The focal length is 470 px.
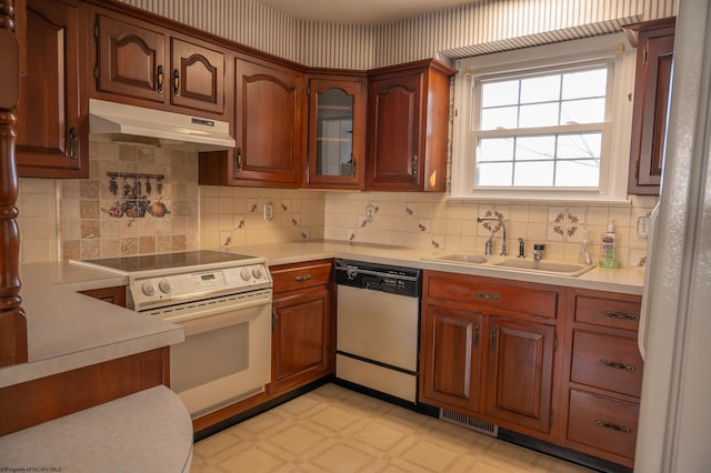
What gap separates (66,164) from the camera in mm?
2135

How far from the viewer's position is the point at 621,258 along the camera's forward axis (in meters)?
2.67

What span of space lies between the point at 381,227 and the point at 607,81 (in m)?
1.74

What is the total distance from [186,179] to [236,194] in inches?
15.2

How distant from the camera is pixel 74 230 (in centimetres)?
244

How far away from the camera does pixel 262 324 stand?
2.67m

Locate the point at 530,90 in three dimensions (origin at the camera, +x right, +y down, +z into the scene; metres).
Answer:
(1.13, -0.94, 3.05)

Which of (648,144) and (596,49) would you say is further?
(596,49)

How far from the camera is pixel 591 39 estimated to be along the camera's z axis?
2768mm

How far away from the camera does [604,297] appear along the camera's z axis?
2.19 meters

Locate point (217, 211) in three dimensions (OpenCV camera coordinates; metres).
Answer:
(-0.91, -0.16, 3.11)

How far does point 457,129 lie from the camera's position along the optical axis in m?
3.27

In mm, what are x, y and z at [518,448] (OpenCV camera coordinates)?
(855, 1112, 2486)

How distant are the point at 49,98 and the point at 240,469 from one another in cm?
187

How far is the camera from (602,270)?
8.32ft

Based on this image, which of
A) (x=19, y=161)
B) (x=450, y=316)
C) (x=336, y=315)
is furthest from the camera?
(x=336, y=315)

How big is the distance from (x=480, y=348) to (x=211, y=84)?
6.84ft

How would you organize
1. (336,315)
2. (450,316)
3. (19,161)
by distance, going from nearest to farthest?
(19,161) < (450,316) < (336,315)

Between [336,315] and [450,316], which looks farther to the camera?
[336,315]

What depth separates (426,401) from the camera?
9.10ft

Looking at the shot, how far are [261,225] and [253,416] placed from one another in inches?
51.7

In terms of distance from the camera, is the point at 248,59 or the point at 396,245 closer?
the point at 248,59

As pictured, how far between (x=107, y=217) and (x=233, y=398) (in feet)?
3.92
